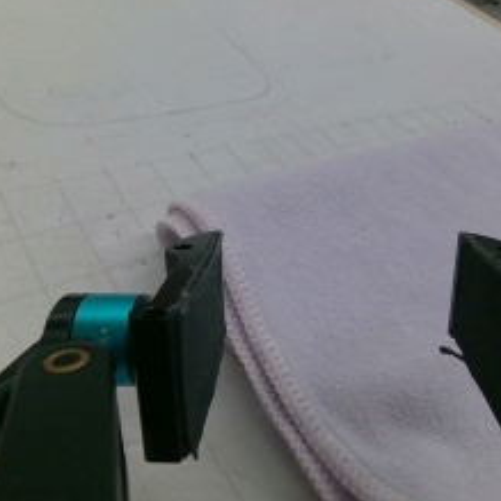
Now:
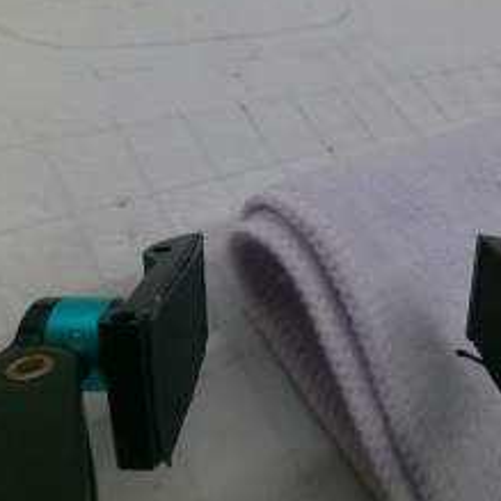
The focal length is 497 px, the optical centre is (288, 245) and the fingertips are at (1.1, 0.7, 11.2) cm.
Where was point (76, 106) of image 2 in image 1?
[76, 160]
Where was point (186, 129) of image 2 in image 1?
[152, 170]
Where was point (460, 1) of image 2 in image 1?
[360, 73]
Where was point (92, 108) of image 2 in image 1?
[87, 161]
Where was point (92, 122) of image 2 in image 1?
[88, 169]
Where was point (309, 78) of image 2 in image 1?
[240, 134]
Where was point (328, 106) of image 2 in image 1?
[253, 151]
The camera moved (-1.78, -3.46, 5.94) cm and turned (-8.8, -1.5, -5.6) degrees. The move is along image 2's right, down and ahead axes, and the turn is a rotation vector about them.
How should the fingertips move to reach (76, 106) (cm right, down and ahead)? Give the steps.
Same point in image 1: (76, 160)
Lens distortion: small
Corrected for the turn = (76, 160) rotated by (8.8, 1.5, 5.6) degrees = (96, 59)
Disparity in y = 59 − 106 = -47 px
Pixels from centre = 59 − 245 = -186 px
Depth = (focal length × move down − pixels from centre × move ahead) ÷ disparity = (497 × (-3.46) − (-186) × 5.94) ÷ (-47) = (-1719.62 − (-1104.84)) ÷ (-47) = -614.78 ÷ (-47) = 13.1 cm
Right of the camera = (x − centre x) × depth ÷ focal length = (76 − 288) × 13.1 ÷ 497 = -5.6 cm
Down from the camera = (y − centre y) × depth ÷ focal length = (106 − 245) × 13.1 ÷ 497 = -3.7 cm
Offset = (right, down, depth) − fingertips = (-5.6, -3.7, 13.1) − (1.1, 0.7, 11.2) = (-6.7, -4.4, 1.9) cm
Between the fingers? no
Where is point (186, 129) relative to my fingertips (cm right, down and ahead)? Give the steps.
Same point in image 1: (152, 170)
Lens distortion: small
Corrected for the turn = (152, 170) rotated by (8.8, 1.5, 5.6) degrees = (173, 77)
Disparity in y = 77 − 129 = -52 px
Pixels from centre = 77 − 245 = -168 px
Depth = (focal length × move down − pixels from centre × move ahead) ÷ disparity = (497 × (-3.46) − (-168) × 5.94) ÷ (-52) = (-1719.62 − (-997.92)) ÷ (-52) = -721.7 ÷ (-52) = 13.9 cm
Right of the camera = (x − centre x) × depth ÷ focal length = (186 − 288) × 13.9 ÷ 497 = -2.9 cm
Down from the camera = (y − centre y) × depth ÷ focal length = (129 − 245) × 13.9 ÷ 497 = -3.2 cm
Offset = (right, down, depth) − fingertips = (-2.9, -3.2, 13.9) − (1.1, 0.7, 11.2) = (-4.0, -3.9, 2.7) cm
Between the fingers? no
